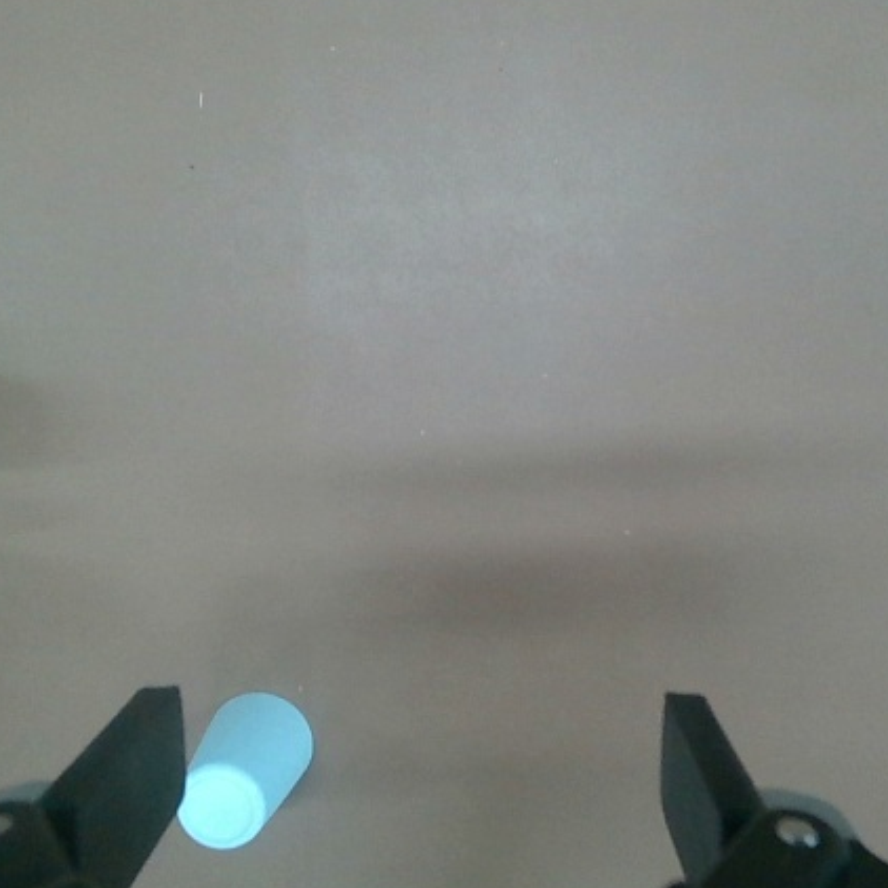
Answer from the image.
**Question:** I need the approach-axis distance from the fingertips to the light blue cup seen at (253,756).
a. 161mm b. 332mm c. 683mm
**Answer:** b.

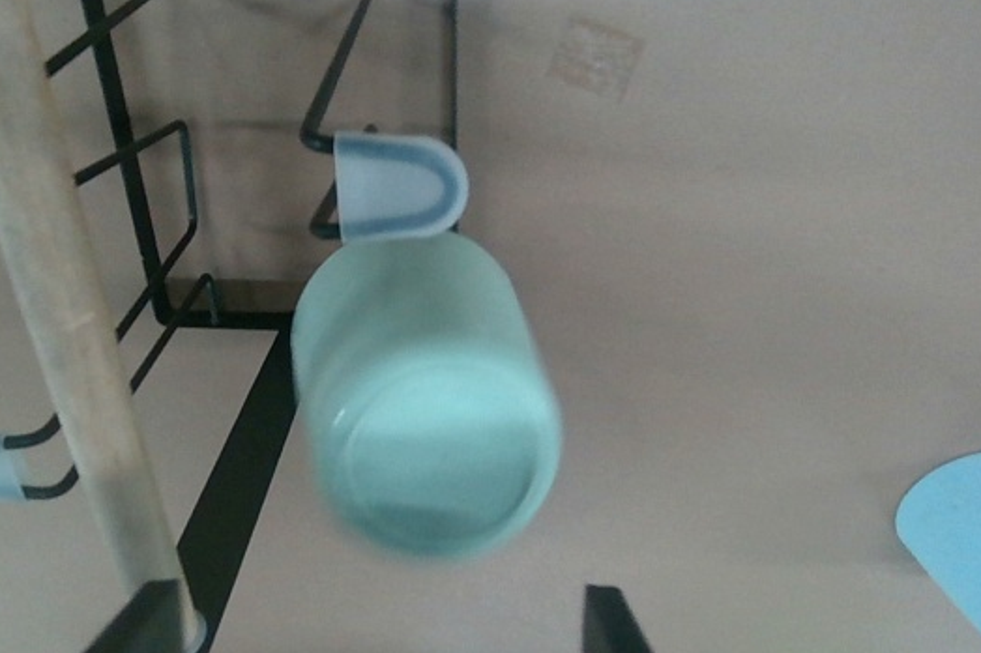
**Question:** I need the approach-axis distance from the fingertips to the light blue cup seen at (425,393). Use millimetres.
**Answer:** 14mm

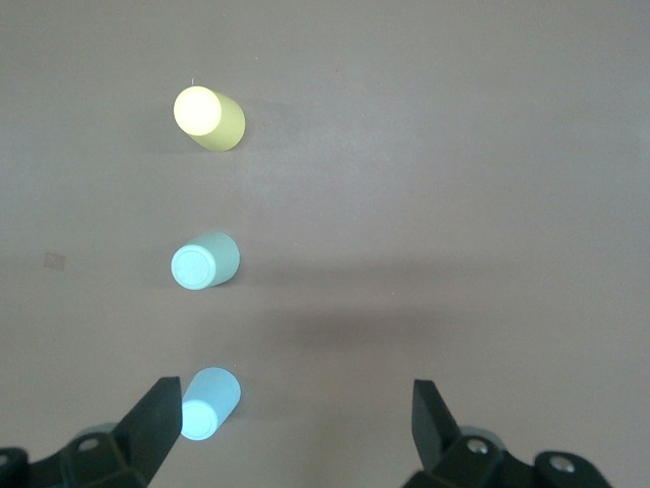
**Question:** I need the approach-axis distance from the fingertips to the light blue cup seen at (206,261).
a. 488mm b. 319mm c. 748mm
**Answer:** b.

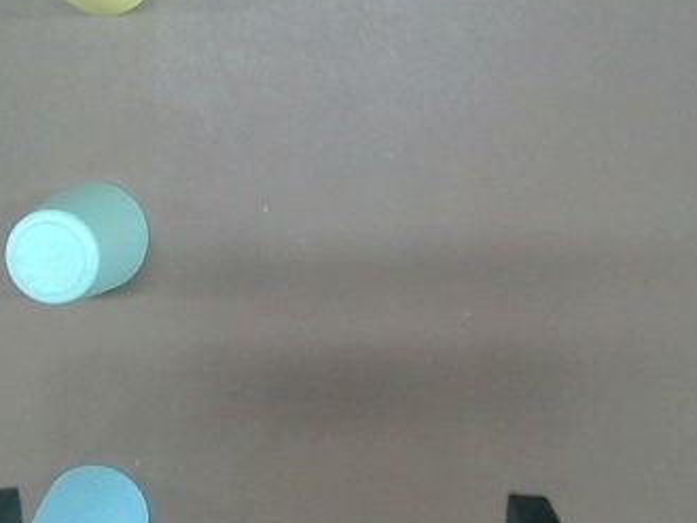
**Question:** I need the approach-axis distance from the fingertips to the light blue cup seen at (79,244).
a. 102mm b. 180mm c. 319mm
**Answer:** c.

